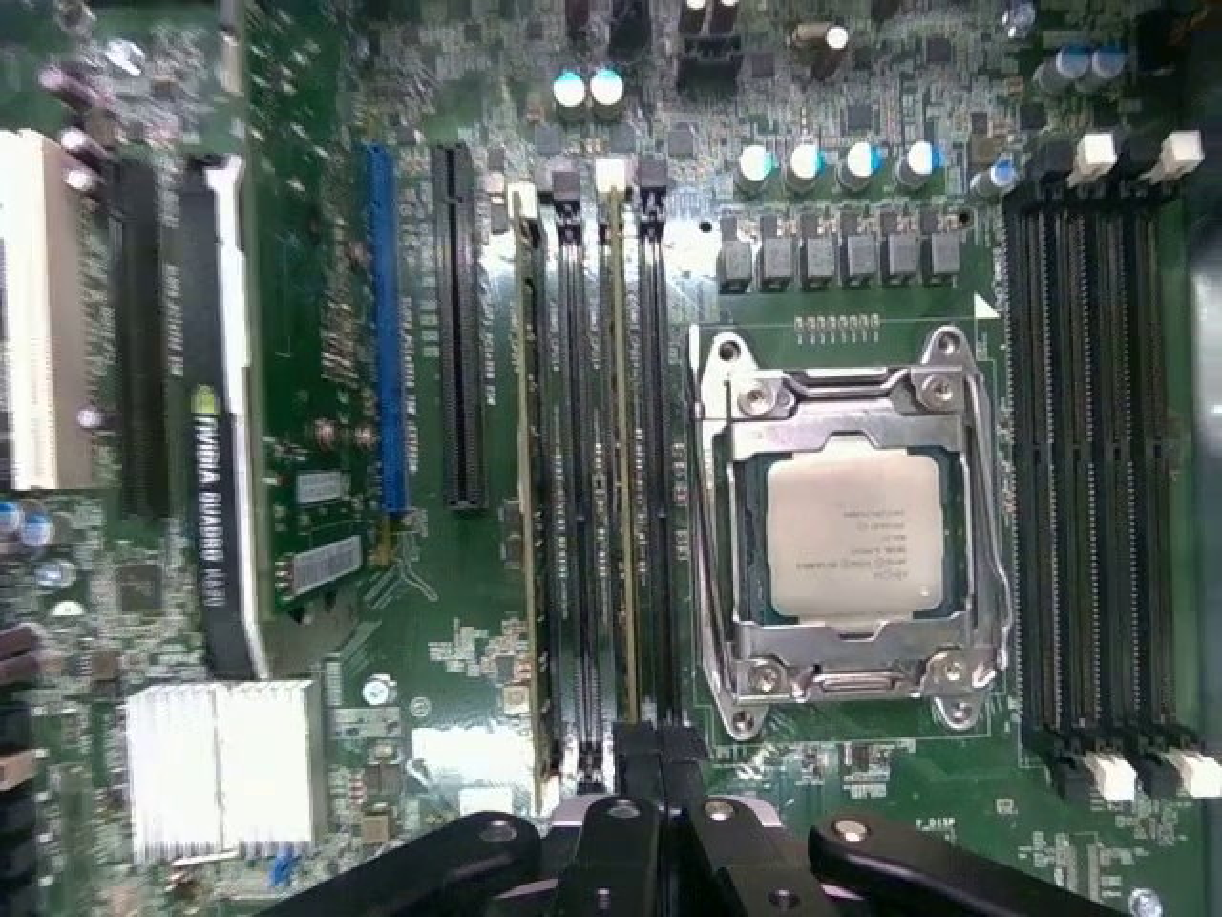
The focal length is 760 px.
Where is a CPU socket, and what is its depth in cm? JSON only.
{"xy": [846, 507], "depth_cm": 18.6}
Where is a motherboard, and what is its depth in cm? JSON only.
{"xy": [312, 409], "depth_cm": 14.3}
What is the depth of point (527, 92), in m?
0.193
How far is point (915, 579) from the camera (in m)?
0.186
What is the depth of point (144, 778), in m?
0.184
